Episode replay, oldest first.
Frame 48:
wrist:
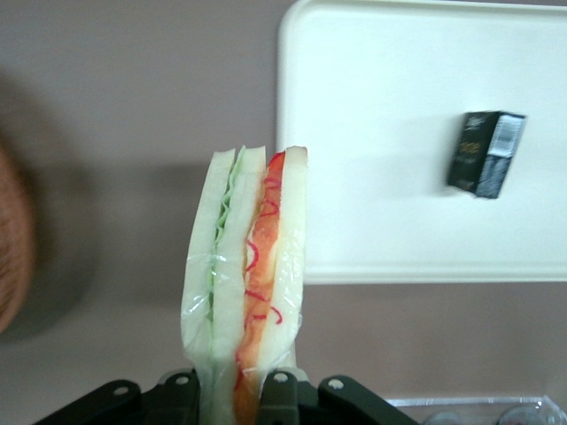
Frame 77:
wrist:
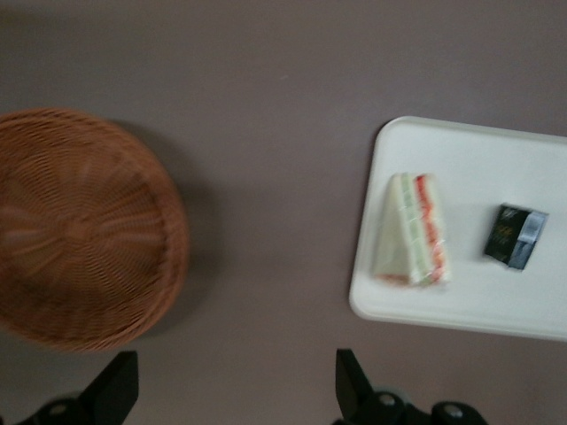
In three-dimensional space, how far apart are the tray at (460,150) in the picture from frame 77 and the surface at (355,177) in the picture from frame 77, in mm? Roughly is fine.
136
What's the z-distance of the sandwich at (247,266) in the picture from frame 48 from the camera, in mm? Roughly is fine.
131
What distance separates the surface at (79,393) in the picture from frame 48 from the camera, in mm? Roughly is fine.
386
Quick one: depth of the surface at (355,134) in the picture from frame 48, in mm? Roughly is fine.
328
